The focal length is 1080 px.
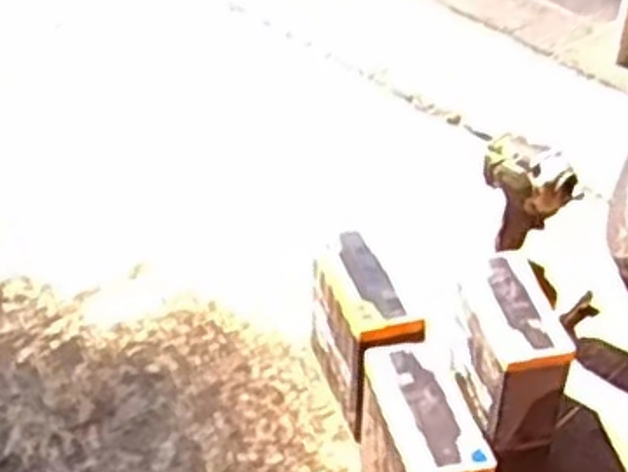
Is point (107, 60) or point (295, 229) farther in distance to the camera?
point (107, 60)

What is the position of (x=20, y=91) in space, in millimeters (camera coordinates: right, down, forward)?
(-452, -220, 1793)

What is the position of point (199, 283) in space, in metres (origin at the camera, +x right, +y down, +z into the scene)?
(-0.143, 0.061, 1.398)

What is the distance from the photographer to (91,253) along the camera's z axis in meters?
1.444

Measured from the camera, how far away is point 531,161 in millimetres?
1221

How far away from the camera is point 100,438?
46.83 inches

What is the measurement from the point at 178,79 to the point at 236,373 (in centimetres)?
74.3

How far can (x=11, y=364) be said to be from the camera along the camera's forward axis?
50.27 inches

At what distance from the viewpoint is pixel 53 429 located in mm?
1198

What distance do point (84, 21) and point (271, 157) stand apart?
54.6cm

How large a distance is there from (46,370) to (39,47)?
80.8 cm

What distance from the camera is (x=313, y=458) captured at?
3.809ft

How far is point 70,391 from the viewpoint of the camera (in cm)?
124.8

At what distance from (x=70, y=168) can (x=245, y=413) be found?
1.852ft

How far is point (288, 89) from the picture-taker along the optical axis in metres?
1.834

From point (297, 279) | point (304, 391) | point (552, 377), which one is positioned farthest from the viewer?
point (297, 279)

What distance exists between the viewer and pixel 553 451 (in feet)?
3.829

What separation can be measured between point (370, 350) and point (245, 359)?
0.853 feet

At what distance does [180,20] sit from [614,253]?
3.136ft

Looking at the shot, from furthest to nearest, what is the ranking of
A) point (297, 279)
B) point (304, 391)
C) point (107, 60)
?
point (107, 60)
point (297, 279)
point (304, 391)

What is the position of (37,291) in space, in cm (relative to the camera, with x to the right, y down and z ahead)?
(-33.6, 7.2, 137.9)
